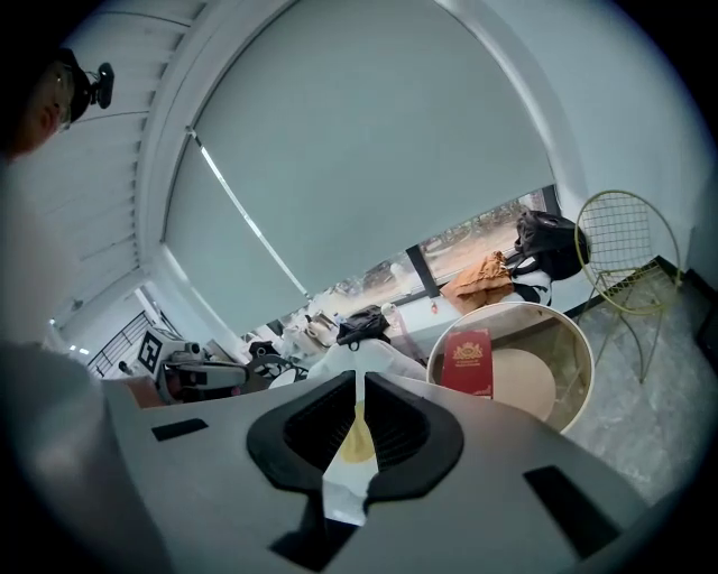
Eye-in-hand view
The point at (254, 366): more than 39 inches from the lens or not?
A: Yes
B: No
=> A
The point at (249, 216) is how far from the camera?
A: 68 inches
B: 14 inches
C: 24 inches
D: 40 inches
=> D
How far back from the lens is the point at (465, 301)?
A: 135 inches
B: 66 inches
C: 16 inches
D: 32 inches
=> D
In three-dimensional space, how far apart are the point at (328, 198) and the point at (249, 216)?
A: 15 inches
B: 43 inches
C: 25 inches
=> C
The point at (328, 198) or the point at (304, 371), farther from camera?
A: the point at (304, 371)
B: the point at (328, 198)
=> A
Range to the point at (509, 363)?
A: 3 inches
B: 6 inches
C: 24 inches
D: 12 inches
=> C
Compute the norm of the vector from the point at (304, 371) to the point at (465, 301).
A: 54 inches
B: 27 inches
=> A
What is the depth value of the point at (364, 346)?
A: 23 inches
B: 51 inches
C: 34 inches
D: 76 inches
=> C
